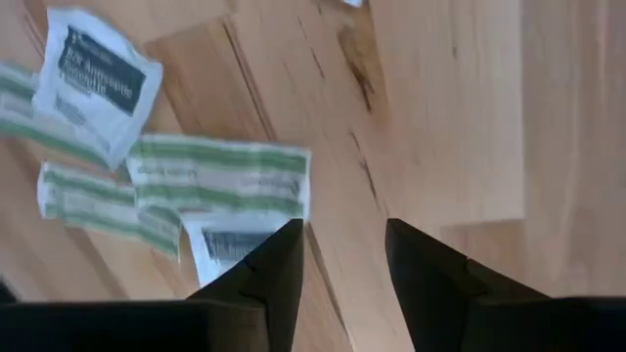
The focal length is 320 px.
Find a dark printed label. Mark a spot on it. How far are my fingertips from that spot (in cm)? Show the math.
Where the fingertips would meet: at (348, 230), depth ≈ 10.9 cm
Dark printed label: at (96, 71), depth ≈ 13.2 cm
Forward = object depth - fingertip depth = 13.2 - 10.9 = 2.3 cm
Right of the fingertips ≈ -10.3 cm
Down from the fingertips ≈ -6.2 cm
Straight-line distance = √(forward² + right² + down²) = √(2.3² + (-10.3)² + (-6.2)²) = 12.2 cm
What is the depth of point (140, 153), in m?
0.145
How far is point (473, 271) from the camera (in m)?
0.068
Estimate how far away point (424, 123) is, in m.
0.117
